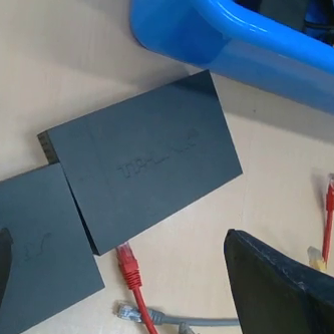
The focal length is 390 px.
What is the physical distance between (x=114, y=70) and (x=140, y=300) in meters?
0.189

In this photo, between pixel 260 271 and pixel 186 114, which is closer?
pixel 260 271

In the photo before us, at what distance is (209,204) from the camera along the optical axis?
37.5cm

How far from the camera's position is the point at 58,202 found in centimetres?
26.7

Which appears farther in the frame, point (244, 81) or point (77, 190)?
point (244, 81)

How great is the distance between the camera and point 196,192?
0.336 m

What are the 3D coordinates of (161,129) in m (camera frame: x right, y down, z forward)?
(-0.005, -0.030, 0.320)

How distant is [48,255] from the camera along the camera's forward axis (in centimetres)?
26.0

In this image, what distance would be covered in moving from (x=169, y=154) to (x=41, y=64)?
0.396 ft

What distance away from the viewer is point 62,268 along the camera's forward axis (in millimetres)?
265

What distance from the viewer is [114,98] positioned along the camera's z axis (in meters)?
0.325

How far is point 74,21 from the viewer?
30.9 cm

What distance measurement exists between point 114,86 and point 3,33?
92mm

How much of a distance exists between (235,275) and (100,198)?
6.55 inches

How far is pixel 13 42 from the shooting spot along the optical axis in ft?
0.922

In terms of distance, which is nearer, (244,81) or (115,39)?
(115,39)

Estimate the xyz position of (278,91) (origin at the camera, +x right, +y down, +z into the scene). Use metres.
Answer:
(0.113, -0.076, 0.417)
